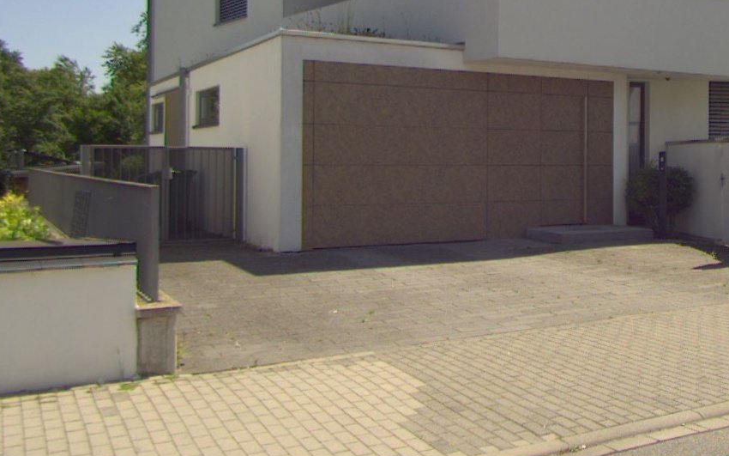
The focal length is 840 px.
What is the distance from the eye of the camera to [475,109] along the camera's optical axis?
42.1 feet

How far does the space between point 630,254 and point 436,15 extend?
481 centimetres

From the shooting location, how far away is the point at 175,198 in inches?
511

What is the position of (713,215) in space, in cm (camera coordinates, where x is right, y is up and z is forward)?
(555, 15, 1280)

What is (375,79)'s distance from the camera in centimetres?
1214

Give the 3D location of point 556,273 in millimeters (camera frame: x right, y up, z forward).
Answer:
(2239, -529, 9772)

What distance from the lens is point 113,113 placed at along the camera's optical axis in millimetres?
37851

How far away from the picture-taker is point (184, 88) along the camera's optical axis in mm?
16701

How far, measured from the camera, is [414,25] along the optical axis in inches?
532

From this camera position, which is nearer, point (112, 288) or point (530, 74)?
point (112, 288)

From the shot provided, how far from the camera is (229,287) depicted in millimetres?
9272

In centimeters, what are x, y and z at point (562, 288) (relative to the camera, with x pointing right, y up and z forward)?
(210, -63, 890)

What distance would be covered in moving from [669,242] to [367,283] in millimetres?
5075

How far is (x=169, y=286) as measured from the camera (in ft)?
30.5

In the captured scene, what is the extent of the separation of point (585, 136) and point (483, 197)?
7.24 feet

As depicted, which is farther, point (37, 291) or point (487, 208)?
point (487, 208)

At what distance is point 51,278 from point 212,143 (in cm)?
720

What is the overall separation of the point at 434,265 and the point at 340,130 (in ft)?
8.60

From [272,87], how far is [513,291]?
472 centimetres

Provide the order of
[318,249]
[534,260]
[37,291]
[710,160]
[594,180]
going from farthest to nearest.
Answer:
[594,180]
[710,160]
[318,249]
[534,260]
[37,291]

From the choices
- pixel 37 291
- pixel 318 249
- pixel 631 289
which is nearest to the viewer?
pixel 37 291

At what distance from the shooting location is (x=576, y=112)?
532 inches

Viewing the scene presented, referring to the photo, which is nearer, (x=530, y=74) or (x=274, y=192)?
(x=274, y=192)
